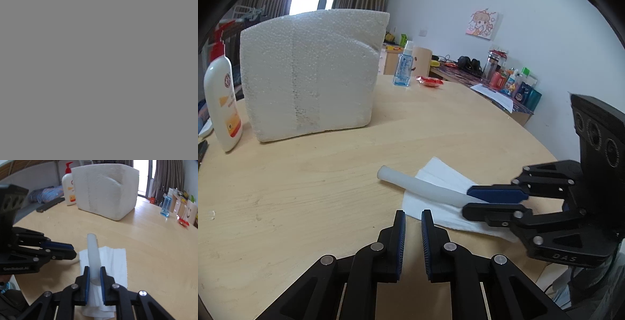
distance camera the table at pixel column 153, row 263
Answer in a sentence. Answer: The range from the camera to the table at pixel column 153, row 263 is 148 millimetres.
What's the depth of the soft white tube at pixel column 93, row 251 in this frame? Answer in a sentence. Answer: Relative to the camera, the soft white tube at pixel column 93, row 251 sits at a depth of 151 millimetres.
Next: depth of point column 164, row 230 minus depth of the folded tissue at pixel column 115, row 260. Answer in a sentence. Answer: How much farther point column 164, row 230 is than the folded tissue at pixel column 115, row 260 from the camera: 69 millimetres.
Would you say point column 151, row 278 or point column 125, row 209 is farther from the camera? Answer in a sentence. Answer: From the camera's viewpoint, the farther of point column 151, row 278 and point column 125, row 209 is point column 125, row 209.
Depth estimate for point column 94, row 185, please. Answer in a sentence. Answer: The depth of point column 94, row 185 is 215 millimetres.
